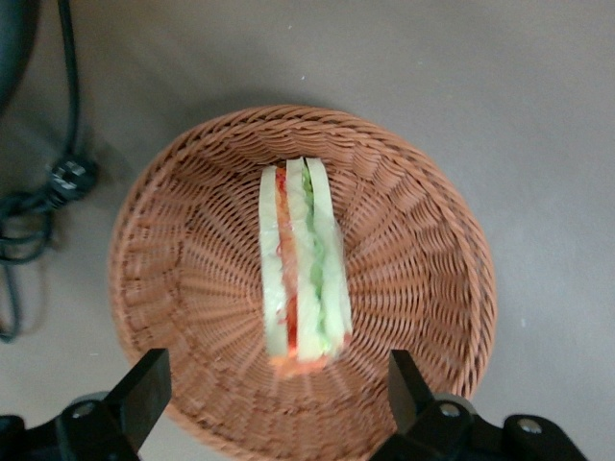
**Tell me whether the basket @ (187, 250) is left or right of the end effector.**
left

**Which vertical way does the arm shift, in its camera's picture, to aim straight at the basket?**
up

**How far forward along the gripper's pointing direction does the basket sit relative to the gripper's fingertips? Round it. Spell it out.**
seventeen centimetres

